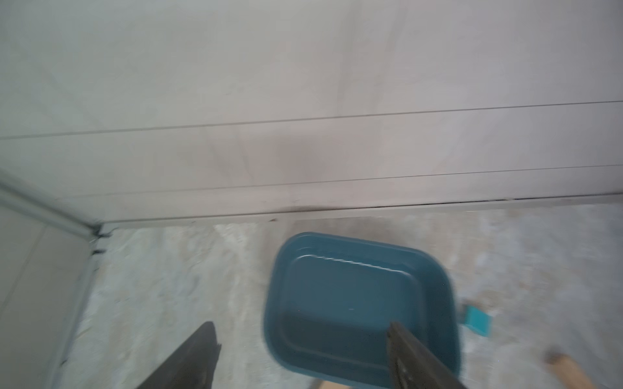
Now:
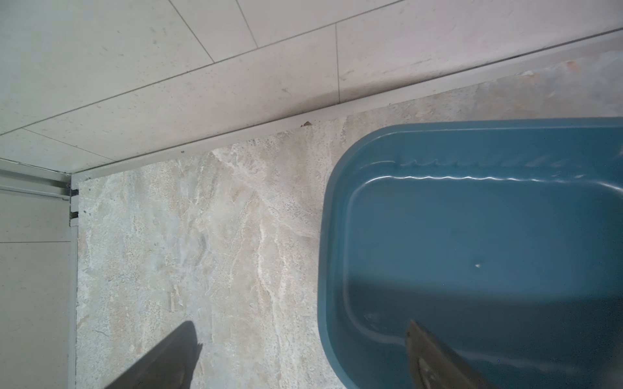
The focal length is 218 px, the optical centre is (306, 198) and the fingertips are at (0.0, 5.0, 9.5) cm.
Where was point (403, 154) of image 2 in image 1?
[318, 245]
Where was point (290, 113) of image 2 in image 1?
[266, 212]
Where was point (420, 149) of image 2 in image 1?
[326, 244]
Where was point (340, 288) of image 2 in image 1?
[278, 317]
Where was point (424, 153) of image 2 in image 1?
[328, 246]
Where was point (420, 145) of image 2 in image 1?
[325, 241]
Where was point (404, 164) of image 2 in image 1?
[319, 250]
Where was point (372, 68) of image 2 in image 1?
[308, 200]
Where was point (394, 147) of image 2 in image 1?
[313, 241]
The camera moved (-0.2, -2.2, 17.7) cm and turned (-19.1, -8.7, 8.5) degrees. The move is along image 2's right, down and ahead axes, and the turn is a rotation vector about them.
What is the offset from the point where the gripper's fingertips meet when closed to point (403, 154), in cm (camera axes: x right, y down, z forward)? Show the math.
Match in image 1: (318, 245)
Lens distortion: small
Corrected for the turn = (318, 245) rotated by (19.1, 8.7, -8.5) degrees = (353, 167)
Disparity in x = 353 − 403 = -50 px
Pixels from centre = 353 − 306 = 47 px
Depth = (focal length × move right − pixels from centre × move ahead) / disparity = (218 × (-0.2) − 47 × 17.7) / (-50) = (-43.6 − 831.9) / (-50) = -875.5 / (-50) = 17.5 cm
Right of the camera ≈ 7.9 cm
Down from the camera ≈ -3.3 cm
Offset = (right, down, depth) − fingertips = (7.9, -3.3, 17.5) − (0.0, 5.0, 9.5) = (7.9, -8.3, 8.0) cm
Between the fingers? no
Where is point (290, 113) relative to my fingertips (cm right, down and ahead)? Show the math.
Match in image 1: (266, 212)
Lens distortion: small, but non-square pixels can throw off triangulation
Depth ≈ 24.1 cm
Right of the camera ≈ -1.7 cm
Down from the camera ≈ -8.8 cm
Offset = (right, down, depth) − fingertips = (-1.7, -8.8, 24.1) − (0.0, 5.0, 9.5) = (-1.7, -13.8, 14.6) cm
Between the fingers? no
